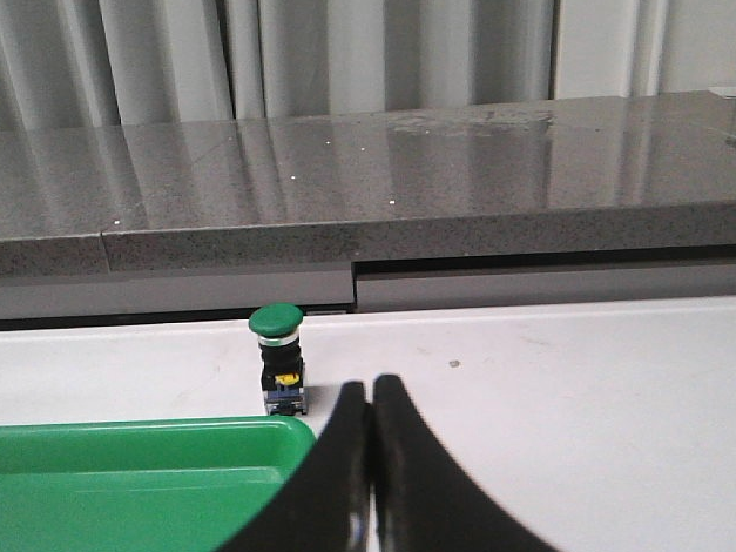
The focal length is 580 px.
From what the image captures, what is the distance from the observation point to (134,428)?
1.260ft

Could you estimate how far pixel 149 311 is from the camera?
0.57 meters

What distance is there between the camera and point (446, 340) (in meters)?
0.51

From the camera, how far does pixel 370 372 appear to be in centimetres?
47.2

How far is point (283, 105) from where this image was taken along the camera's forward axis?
1077 mm

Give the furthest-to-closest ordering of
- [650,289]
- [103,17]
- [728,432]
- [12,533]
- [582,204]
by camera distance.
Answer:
1. [103,17]
2. [650,289]
3. [582,204]
4. [728,432]
5. [12,533]

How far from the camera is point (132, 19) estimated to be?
102.6cm

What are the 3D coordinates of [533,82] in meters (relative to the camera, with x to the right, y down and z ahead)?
(0.304, -0.354, 1.060)

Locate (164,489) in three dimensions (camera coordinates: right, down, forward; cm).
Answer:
(-12.9, 13.5, 37.2)

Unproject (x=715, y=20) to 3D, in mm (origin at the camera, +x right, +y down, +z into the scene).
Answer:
(600, -441, 999)

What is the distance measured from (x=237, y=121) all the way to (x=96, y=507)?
0.83 metres

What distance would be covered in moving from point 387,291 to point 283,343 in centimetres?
17.9

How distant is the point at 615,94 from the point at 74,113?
1016mm

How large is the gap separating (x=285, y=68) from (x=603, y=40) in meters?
0.57

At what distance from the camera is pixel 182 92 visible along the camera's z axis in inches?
42.19

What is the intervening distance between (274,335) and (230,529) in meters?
0.12

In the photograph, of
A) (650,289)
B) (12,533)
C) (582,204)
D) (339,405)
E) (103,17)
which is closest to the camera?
(339,405)

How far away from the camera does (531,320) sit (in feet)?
1.76

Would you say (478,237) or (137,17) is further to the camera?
(137,17)

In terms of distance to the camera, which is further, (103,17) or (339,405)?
(103,17)

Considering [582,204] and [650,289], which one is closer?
[582,204]

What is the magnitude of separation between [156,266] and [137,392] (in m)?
0.12

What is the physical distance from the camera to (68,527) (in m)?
0.35
